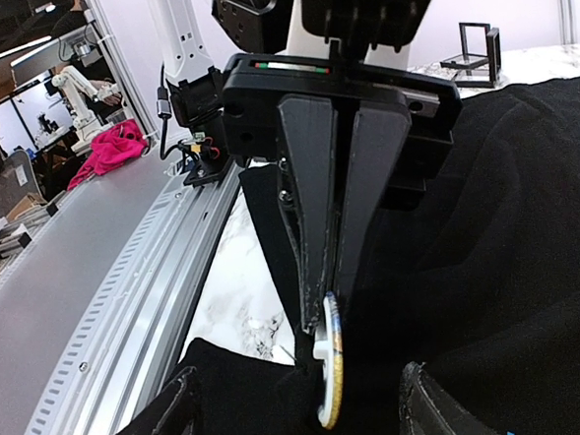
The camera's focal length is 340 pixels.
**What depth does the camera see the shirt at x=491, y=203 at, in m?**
0.217 metres.

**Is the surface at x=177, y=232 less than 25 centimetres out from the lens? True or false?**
False.

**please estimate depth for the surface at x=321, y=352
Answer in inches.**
3.4 inches.

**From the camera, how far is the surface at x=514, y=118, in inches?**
11.5 inches.

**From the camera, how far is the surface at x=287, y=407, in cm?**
15.5 centimetres.

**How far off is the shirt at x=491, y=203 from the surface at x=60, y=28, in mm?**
1054 millimetres.

